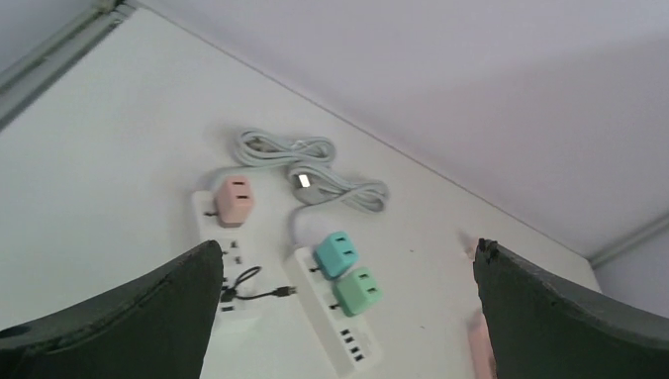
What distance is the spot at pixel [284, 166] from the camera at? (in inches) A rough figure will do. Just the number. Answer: 25
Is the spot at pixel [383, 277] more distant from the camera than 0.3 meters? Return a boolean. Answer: True
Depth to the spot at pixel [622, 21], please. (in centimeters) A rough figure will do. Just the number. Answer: 65
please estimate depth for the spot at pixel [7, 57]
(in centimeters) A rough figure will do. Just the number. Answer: 50
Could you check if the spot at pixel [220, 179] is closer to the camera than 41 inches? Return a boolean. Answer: True
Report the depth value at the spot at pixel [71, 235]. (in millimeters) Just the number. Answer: 411
